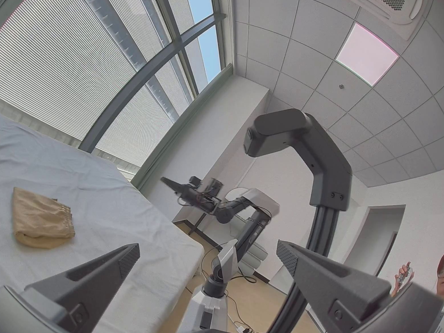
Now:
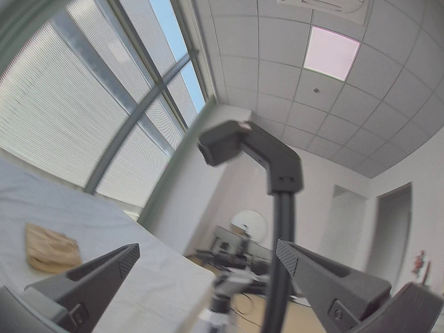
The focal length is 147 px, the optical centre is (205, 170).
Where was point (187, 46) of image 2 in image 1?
[214, 8]
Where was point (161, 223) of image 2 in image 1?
[157, 187]
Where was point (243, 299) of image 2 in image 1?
hidden
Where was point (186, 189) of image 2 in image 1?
[187, 157]
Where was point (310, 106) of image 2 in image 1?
[330, 100]
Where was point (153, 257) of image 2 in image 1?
[147, 225]
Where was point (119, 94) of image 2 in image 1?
[130, 47]
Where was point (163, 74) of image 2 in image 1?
[181, 32]
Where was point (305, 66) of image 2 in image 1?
[337, 59]
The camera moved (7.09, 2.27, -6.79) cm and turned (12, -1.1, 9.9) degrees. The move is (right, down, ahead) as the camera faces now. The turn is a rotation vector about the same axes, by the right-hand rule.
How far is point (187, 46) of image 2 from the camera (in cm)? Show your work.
In image 1: (214, 8)
Lens distortion: too large to triangulate
Depth ≈ 193.4 cm
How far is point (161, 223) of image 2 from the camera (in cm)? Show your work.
In image 1: (157, 187)
Lens distortion: small
Corrected for the turn = (157, 187) rotated by (-12, 1.1, -9.9) degrees = (164, 227)
Parallax in y = 227 - 223 = 4 px, too small to triangulate
Depth ≈ 220.9 cm
